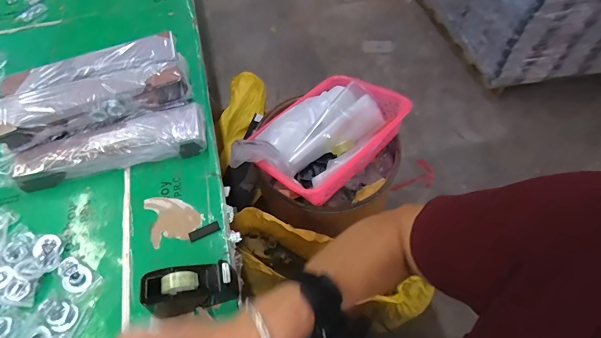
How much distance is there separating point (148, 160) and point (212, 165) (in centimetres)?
10.8

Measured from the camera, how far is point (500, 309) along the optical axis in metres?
0.298

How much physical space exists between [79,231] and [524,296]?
1.919 feet

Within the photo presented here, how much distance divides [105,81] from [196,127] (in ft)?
0.549

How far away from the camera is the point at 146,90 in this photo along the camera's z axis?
0.581m

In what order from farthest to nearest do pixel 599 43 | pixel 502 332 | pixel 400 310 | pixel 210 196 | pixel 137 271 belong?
pixel 599 43, pixel 400 310, pixel 210 196, pixel 137 271, pixel 502 332

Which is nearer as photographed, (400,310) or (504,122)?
(400,310)

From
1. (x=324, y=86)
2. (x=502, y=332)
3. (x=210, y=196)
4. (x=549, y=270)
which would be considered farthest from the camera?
(x=324, y=86)

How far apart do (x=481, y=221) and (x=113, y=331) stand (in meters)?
0.470

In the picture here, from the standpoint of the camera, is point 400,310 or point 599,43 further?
point 599,43

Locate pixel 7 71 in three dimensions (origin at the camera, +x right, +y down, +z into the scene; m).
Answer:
(-0.629, -0.209, 0.720)

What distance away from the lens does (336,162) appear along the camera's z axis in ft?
2.254

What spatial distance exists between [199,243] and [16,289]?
0.247 m

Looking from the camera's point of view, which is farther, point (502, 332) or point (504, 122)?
point (504, 122)

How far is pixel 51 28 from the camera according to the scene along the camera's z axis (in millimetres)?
792

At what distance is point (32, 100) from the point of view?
553 millimetres

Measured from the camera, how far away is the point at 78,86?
57.2cm

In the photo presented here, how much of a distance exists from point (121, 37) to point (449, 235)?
0.830 m

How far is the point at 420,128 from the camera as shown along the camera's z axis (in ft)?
4.462

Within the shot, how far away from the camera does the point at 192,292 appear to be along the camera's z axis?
1.412ft

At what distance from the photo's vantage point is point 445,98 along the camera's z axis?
1399mm

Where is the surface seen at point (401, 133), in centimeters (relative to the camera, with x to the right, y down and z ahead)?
(41.3, -14.6, 136.5)

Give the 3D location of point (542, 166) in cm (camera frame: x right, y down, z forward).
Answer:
(86.3, -1.0, 119.6)
